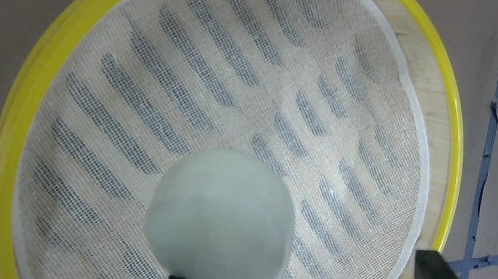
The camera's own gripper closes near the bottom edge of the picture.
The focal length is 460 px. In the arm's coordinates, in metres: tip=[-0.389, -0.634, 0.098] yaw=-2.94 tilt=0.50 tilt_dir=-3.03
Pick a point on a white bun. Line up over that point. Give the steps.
White bun: pixel (224, 241)
Going straight down, the gripper lands at: (275, 249)
Error right in the image ≈ -0.022 m
Error up in the image ≈ 0.009 m
Image right, in the arm's axes = (cos(yaw), sin(yaw)) = (cos(-2.94), sin(-2.94)) = (-0.980, -0.200)
Image up, in the arm's axes = (-sin(yaw), cos(yaw)) = (0.200, -0.980)
Move = error right · image right + error up · image up = -0.022 · (-0.980, -0.200) + 0.009 · (0.200, -0.980) = (0.023, -0.004) m
New position = tip + move = (-0.389, -0.634) + (0.023, -0.004) = (-0.366, -0.638) m
Length of the move = √(0.023² + (-0.004)²) = 0.023 m
Lined up before the move (within 0.02 m)? 0.023 ≥ 0.02, so no
